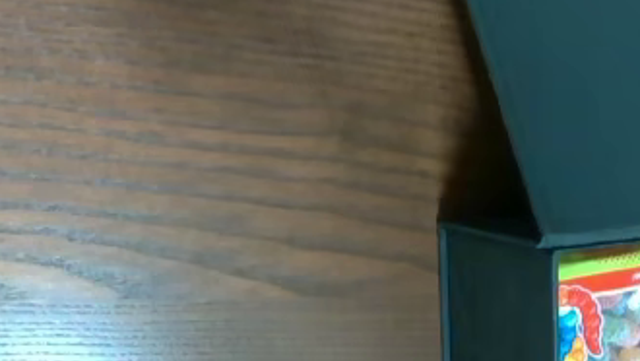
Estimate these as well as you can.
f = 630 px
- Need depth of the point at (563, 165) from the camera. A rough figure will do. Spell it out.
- two hundred seventeen millimetres
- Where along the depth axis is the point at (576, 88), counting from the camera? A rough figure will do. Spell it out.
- two hundred thirty-three millimetres
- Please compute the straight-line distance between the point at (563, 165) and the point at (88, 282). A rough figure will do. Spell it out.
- one hundred eighty-five millimetres
